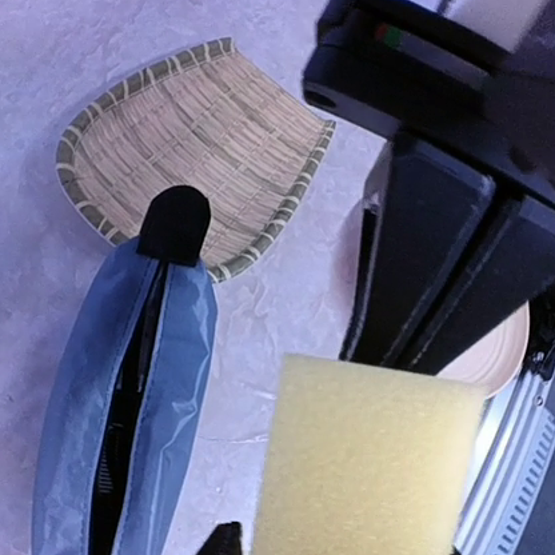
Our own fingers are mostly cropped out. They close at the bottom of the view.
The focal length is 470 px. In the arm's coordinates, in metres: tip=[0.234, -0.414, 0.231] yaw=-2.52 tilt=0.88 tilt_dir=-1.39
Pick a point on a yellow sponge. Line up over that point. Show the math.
Yellow sponge: pixel (368, 451)
Where the gripper would land: (167, 484)
Offset right in the picture ≈ -0.011 m (as if seen from straight overhead; perspective puts the point's pixel right of the landing spot)
Offset up in the picture ≈ 0.020 m
Picture right, in the arm's axes = (cos(yaw), sin(yaw)) = (cos(-2.52), sin(-2.52)) = (-0.813, -0.582)
Picture up, in the arm's axes = (-sin(yaw), cos(yaw)) = (0.582, -0.813)
Move = offset right × picture right + offset up × picture up = -0.011 × (-0.813, -0.582) + 0.020 × (0.582, -0.813) = (0.021, -0.010) m
Goal = tip + move = (0.234, -0.414) + (0.021, -0.010) = (0.255, -0.424) m
Length of the move = √(0.021² + (-0.010)²) = 0.023 m
Lined up to begin with (within 0.02 m)? 0.023 ≥ 0.02, so no
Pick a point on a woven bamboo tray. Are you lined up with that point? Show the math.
Woven bamboo tray: pixel (200, 120)
Where the gripper would land: (167, 484)
Offset right in the picture ≈ -0.001 m
Offset up in the picture ≈ 0.271 m
Picture right, in the arm's axes = (cos(yaw), sin(yaw)) = (cos(-2.52), sin(-2.52)) = (-0.813, -0.582)
Picture up, in the arm's axes = (-sin(yaw), cos(yaw)) = (0.582, -0.813)
Move = offset right × picture right + offset up × picture up = -0.001 × (-0.813, -0.582) + 0.271 × (0.582, -0.813) = (0.159, -0.220) m
Goal = tip + move = (0.234, -0.414) + (0.159, -0.220) = (0.393, -0.634) m
Length of the move = √(0.159² + (-0.220)²) = 0.271 m
Lined up (within 0.02 m)? 0.271 ≥ 0.02, so no
